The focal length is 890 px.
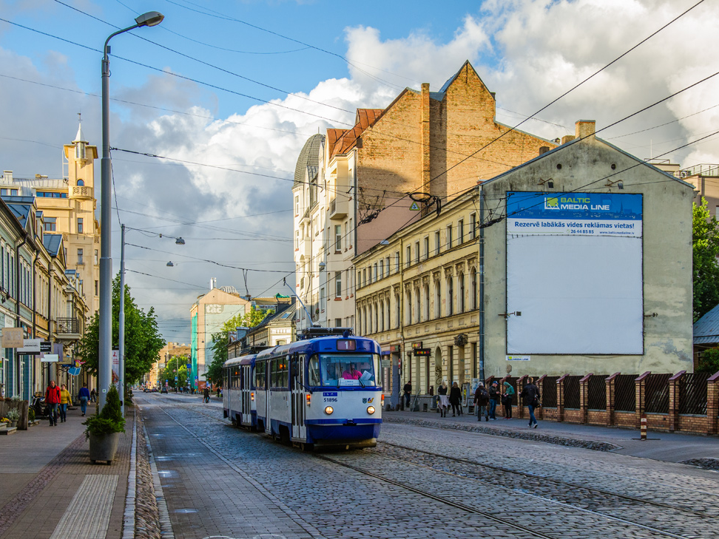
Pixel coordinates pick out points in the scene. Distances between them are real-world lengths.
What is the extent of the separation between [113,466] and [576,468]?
8.63 meters

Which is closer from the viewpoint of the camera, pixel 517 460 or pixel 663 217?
pixel 517 460

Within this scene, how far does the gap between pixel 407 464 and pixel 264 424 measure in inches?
430

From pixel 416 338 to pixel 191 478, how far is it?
1478 inches

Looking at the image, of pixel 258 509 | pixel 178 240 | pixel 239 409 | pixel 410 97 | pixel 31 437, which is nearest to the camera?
pixel 258 509

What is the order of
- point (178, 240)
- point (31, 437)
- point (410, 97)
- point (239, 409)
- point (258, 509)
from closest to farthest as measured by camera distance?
1. point (258, 509)
2. point (31, 437)
3. point (239, 409)
4. point (178, 240)
5. point (410, 97)

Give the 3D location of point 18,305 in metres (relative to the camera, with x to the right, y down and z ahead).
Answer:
(-14.40, 1.53, 37.43)

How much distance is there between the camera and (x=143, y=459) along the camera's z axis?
19.1 metres

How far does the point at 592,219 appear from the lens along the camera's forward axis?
1656 inches

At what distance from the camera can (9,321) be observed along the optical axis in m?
35.2

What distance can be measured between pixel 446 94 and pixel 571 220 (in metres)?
19.4

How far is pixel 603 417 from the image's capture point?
99.9ft

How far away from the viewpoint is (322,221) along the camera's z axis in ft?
243

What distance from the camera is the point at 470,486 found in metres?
13.8

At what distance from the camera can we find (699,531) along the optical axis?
31.8 ft

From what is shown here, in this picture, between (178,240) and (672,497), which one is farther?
(178,240)

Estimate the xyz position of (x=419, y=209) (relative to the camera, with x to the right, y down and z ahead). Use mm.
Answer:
(3920, -3898, 58007)

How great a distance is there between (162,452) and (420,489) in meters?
10.9

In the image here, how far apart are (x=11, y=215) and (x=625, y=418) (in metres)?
23.6

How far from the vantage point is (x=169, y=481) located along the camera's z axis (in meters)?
15.6

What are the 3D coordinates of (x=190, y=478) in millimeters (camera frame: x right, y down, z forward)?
(-3078, 3798, 16172)

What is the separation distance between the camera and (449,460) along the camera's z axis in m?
18.5

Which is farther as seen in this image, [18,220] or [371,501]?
[18,220]
